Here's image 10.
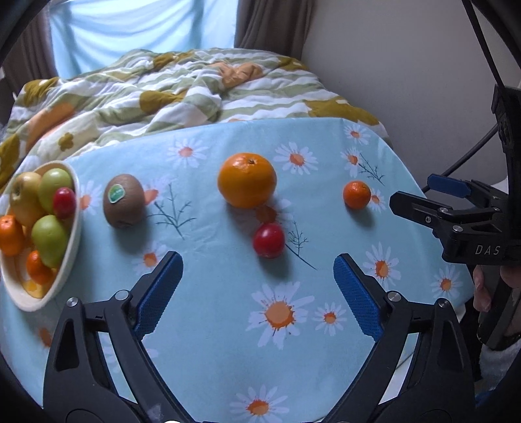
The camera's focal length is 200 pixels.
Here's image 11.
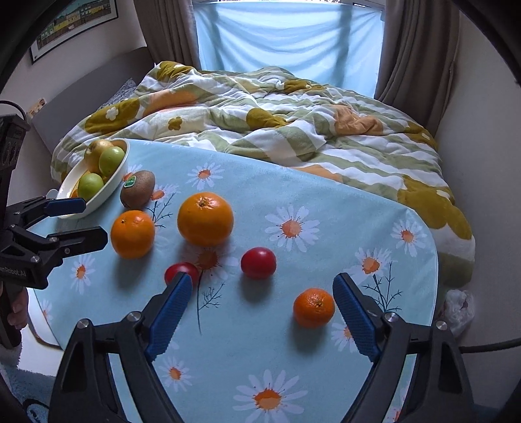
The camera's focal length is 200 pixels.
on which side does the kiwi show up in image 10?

left

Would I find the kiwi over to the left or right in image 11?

left

